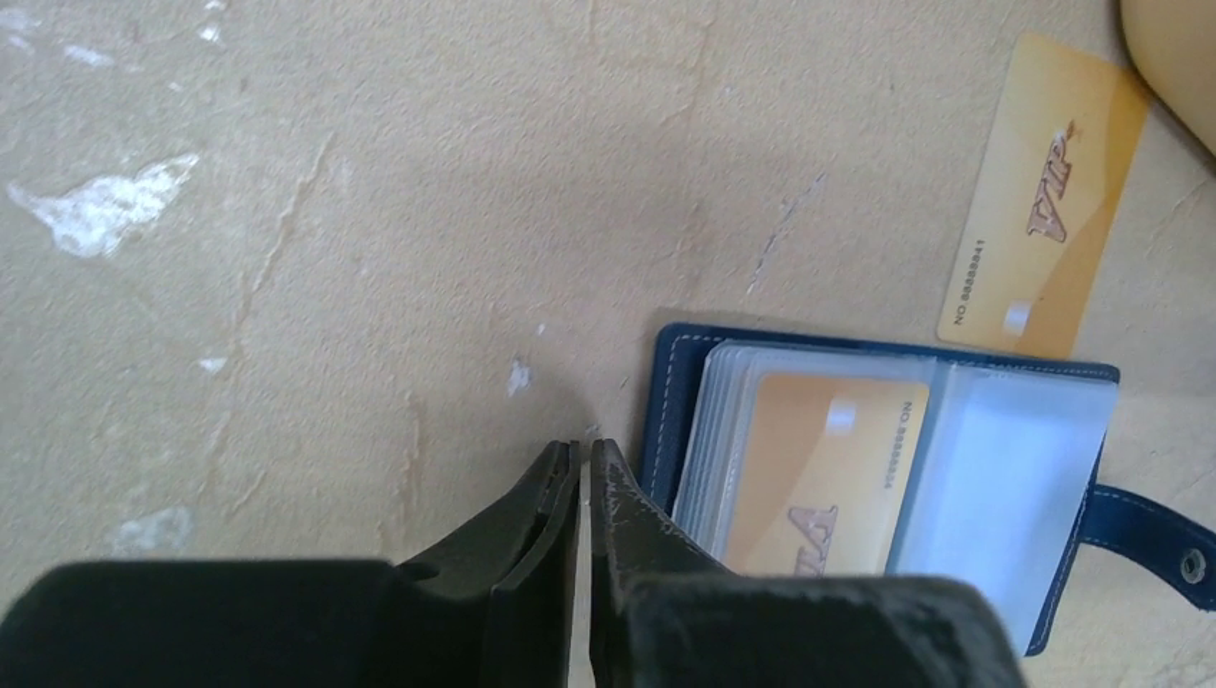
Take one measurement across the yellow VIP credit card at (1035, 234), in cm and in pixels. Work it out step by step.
Physical size: about 8.5 cm
Endpoints: (1001, 349), (1089, 55)
Size in pixels = sqrt((1089 - 1001)^2 + (349 - 55)^2) = 307 px
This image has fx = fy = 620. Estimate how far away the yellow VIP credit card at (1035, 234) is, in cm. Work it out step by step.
Depth = focal length * physical size / size in pixels = 620 * 8.5 / 307 = 17.2 cm
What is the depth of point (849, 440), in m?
0.159
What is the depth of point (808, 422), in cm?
15.4
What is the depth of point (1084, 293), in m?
0.189
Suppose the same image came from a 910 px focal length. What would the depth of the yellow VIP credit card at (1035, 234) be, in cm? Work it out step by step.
Depth = focal length * physical size / size in pixels = 910 * 8.5 / 307 = 25.2 cm
